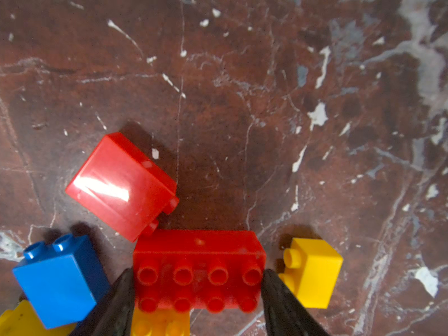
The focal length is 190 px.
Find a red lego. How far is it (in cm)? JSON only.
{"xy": [119, 184], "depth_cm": 8.3}
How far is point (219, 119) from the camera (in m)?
0.093
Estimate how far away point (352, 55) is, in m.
0.088
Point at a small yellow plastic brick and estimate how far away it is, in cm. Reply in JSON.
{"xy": [313, 263], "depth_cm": 9.8}
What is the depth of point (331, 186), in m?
0.104
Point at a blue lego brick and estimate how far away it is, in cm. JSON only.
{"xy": [61, 278], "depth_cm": 9.5}
